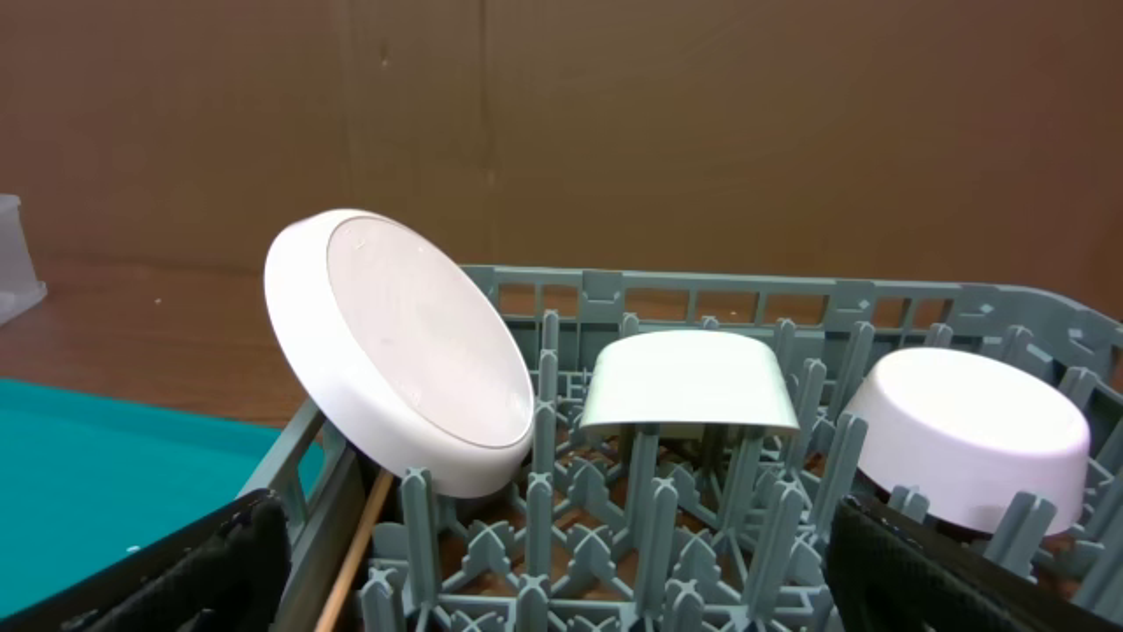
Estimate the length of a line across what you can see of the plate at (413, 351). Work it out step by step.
Physical span ~ 17.2 cm
Edge pixels: (294, 223), (509, 480)
Apparent span = sqrt((509 - 294)**2 + (480 - 223)**2) = 335 px
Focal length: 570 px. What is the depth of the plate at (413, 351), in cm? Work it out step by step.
Depth = focal length * physical span / apparent span = 570 * 17.2 / 335 = 29.3 cm
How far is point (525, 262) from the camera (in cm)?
64.0
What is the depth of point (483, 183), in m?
0.61
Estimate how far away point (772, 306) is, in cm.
45.4
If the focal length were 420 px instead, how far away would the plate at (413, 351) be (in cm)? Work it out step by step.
Depth = focal length * physical span / apparent span = 420 * 17.2 / 335 = 21.6 cm
